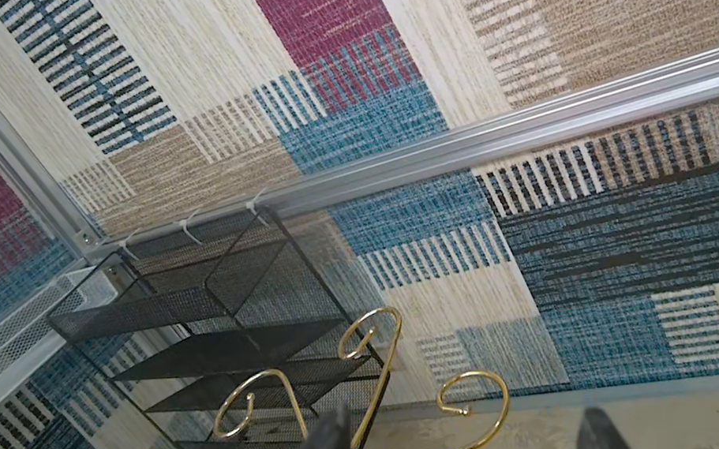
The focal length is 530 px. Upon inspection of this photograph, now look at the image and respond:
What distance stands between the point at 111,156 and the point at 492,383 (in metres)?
0.61

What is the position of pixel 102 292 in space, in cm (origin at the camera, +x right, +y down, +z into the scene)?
(-35.6, 8.2, 87.6)

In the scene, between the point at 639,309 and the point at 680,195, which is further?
the point at 639,309

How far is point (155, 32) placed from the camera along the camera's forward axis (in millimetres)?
656

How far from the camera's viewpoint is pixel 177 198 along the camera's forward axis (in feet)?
2.70

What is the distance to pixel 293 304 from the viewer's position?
2.820ft

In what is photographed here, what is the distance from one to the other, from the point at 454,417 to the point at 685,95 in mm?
551

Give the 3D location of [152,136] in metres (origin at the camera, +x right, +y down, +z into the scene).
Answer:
(-0.266, -0.116, 0.765)

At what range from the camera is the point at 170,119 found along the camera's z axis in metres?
0.73

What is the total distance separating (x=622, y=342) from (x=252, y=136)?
1.724 feet

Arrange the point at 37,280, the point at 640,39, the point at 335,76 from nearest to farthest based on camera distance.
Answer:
the point at 640,39, the point at 335,76, the point at 37,280

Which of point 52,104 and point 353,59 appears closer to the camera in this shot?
point 353,59

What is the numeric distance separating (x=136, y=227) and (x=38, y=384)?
0.23 m

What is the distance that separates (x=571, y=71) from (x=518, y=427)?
44.6 cm

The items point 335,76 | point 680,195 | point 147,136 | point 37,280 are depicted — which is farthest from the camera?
point 37,280

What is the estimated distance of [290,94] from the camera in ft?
2.08

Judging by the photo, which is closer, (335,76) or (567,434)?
(335,76)

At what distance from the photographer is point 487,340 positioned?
74.5 centimetres

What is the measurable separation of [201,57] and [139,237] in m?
0.29

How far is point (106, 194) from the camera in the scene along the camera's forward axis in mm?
879

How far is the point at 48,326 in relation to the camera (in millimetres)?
804

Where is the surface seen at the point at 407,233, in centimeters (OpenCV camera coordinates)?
(6.6, 0.8, 70.0)

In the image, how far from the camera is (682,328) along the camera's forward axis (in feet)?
1.97
